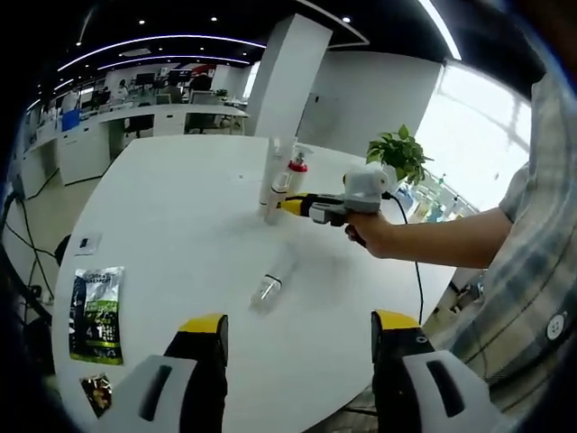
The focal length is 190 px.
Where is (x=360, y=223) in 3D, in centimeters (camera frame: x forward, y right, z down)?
(31.0, 10.6, -0.9)

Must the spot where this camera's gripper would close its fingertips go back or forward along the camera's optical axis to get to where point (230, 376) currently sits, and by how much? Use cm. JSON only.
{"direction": "forward", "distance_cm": 3.6}

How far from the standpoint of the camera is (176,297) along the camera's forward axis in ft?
0.707

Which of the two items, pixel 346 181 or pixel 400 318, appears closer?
pixel 400 318

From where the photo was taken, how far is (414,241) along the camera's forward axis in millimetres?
264

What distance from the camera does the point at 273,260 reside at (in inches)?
13.05

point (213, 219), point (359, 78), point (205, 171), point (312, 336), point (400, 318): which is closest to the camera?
point (400, 318)

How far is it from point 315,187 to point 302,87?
2.525m

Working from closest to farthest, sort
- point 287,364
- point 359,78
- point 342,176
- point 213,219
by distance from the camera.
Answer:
1. point 287,364
2. point 213,219
3. point 342,176
4. point 359,78

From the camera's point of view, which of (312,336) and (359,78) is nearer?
(312,336)

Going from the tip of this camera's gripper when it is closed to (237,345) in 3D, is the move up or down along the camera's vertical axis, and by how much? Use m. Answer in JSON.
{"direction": "down", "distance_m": 0.095}

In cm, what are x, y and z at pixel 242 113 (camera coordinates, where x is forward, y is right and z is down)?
(215.7, -73.2, -155.2)

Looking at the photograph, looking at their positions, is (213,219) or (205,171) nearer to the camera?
(213,219)

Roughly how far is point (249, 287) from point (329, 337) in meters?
0.141

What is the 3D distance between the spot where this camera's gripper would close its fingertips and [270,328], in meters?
0.138

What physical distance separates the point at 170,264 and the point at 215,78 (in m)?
6.815

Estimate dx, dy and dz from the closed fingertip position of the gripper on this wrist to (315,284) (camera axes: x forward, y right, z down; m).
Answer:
(0.189, 0.033, 0.045)

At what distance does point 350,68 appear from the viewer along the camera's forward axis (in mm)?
2349

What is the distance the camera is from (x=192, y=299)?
0.224 metres

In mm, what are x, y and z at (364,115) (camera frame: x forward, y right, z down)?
(2422, 1035, -1741)

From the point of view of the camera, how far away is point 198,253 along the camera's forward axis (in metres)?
0.290

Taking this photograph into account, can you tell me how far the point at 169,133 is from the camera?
1.608 m

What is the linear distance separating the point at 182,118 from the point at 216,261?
2.165 metres

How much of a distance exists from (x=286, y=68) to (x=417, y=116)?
188.9 cm

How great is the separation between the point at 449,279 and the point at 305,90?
2.926 meters

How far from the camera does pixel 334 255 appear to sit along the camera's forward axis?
388mm

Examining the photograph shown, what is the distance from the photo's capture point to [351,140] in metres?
2.715
